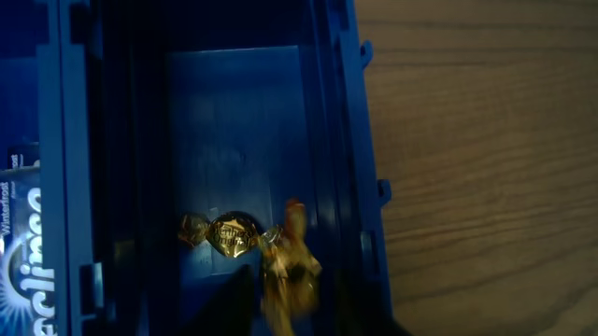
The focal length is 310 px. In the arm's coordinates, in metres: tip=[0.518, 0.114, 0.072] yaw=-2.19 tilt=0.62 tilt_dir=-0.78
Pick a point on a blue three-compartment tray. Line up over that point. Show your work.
Blue three-compartment tray: pixel (336, 140)
Spot straight below the gripper: (282, 238)
Gap right in the image ~ 0.017 m
Gap up in the image ~ 0.045 m
Image right, in the arm's axes = (cos(yaw), sin(yaw)) = (cos(-2.19), sin(-2.19)) = (-0.580, -0.814)
Image up, in the arm's axes = (-sin(yaw), cos(yaw)) = (0.814, -0.580)
Move = gap right * image right + gap up * image up = 0.017 * (-0.580, -0.814) + 0.045 * (0.814, -0.580) = (0.027, -0.040) m
Goal = tip + move = (0.518, 0.114) + (0.027, -0.040) = (0.545, 0.074) m
Distance to move = sqrt(0.027**2 + (-0.040)**2) = 0.048 m
Already lined up (within 0.02 m)? 0.048 >= 0.02, so no
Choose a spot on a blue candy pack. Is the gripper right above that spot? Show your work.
Blue candy pack: pixel (14, 244)
Spot straight below the gripper: (282, 238)
Gap right in the image ~ -0.110 m
Gap up in the image ~ 0.000 m
Image right, in the arm's axes = (cos(yaw), sin(yaw)) = (cos(-2.19), sin(-2.19)) = (-0.580, -0.814)
Image up, in the arm's axes = (-sin(yaw), cos(yaw)) = (0.814, -0.580)
Move = gap right * image right + gap up * image up = -0.110 * (-0.580, -0.814) + 0.000 * (0.814, -0.580) = (0.064, 0.090) m
Goal = tip + move = (0.518, 0.114) + (0.064, 0.090) = (0.582, 0.204) m
Distance to move = sqrt(0.064**2 + 0.090**2) = 0.110 m
Lined up (within 0.02 m)? 0.110 >= 0.02, so no
